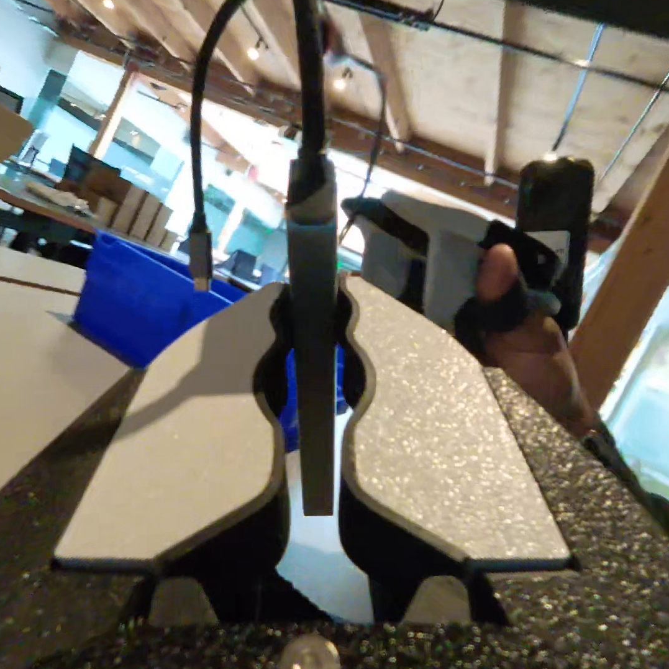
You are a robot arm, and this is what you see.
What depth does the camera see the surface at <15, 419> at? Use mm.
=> 289
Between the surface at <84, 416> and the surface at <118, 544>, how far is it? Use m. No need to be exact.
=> 0.03
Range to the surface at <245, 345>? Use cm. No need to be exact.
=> 10
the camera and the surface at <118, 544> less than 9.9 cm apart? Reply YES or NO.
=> YES
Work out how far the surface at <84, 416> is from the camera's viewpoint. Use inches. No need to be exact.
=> 3
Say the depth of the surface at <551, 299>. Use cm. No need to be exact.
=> 29
